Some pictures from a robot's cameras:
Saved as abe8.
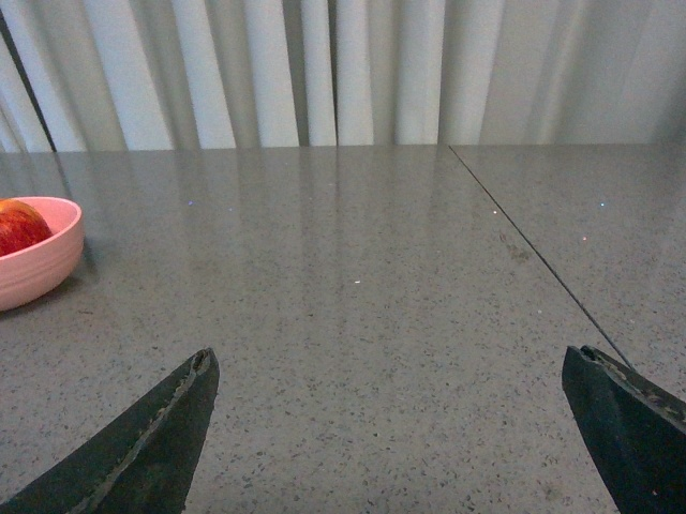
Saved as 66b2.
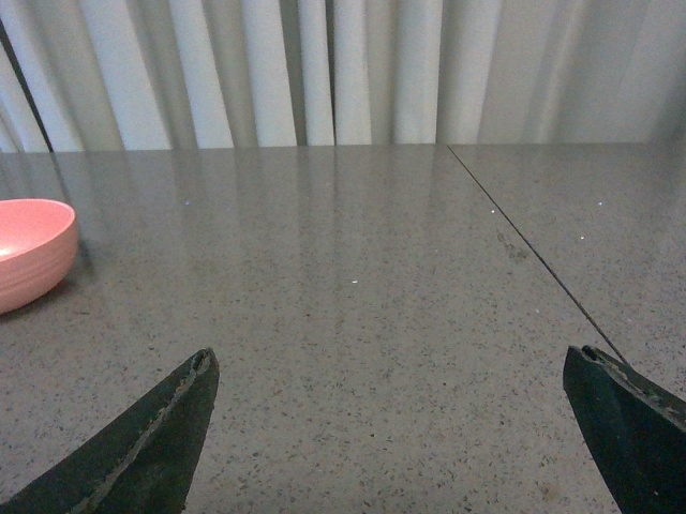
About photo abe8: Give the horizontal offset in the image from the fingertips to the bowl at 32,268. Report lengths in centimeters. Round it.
Close to 23 cm left.
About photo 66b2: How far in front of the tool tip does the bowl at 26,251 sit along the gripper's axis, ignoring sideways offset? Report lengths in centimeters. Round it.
Something like 18 cm.
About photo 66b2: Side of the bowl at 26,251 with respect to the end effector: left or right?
It's left for the bowl at 26,251.
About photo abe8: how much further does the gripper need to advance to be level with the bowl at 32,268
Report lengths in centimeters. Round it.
Looks like 18 cm.
